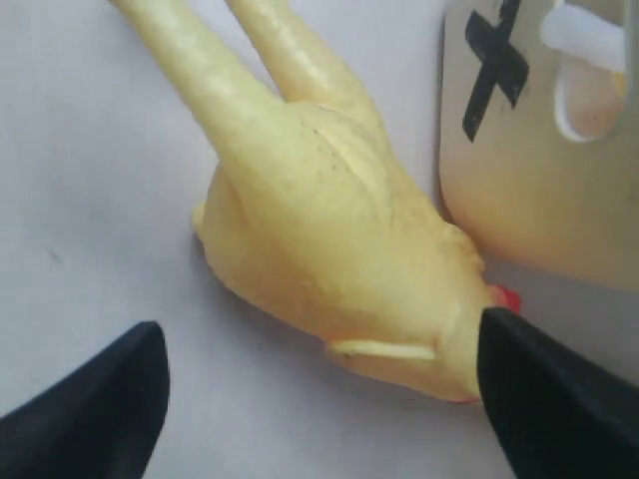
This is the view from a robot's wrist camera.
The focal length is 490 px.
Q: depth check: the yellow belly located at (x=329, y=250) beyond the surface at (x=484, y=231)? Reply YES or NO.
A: NO
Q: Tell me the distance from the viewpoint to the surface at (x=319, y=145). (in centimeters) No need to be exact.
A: about 14 centimeters
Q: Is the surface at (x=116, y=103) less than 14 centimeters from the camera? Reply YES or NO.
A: NO
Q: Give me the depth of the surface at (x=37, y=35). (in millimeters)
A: about 204 millimeters
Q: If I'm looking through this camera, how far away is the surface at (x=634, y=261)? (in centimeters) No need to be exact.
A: about 15 centimeters
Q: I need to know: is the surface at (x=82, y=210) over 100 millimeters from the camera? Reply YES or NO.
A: YES
